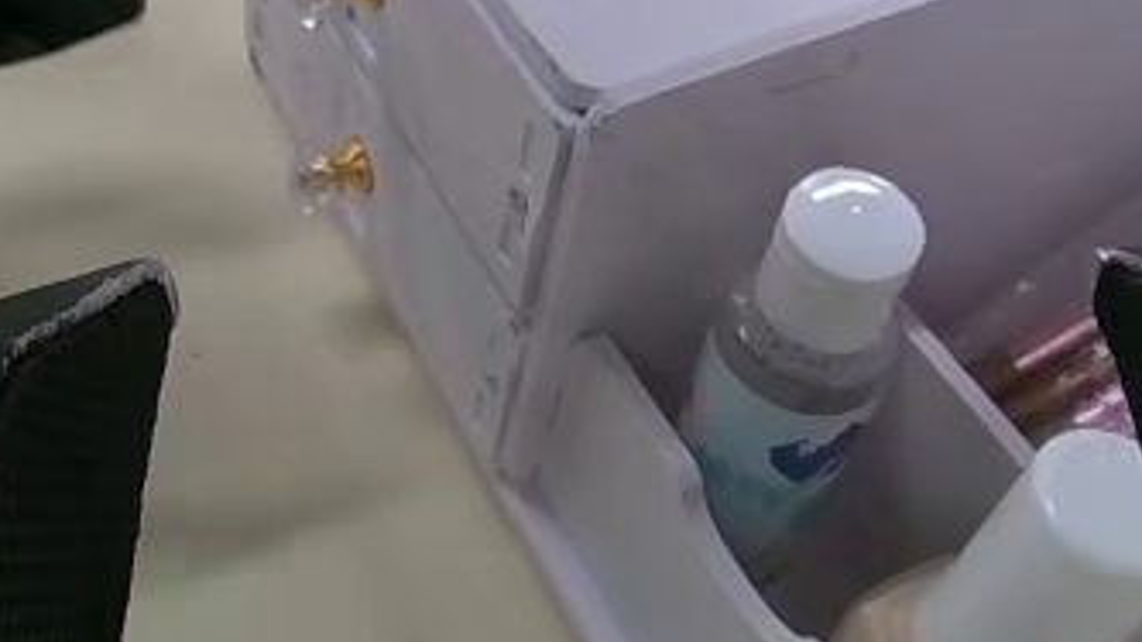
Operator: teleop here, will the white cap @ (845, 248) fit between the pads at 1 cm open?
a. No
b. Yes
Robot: a.
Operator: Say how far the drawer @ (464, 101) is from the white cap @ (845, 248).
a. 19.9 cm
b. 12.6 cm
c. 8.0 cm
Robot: c.
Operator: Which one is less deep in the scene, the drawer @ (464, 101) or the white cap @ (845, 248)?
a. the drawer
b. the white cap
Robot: b.
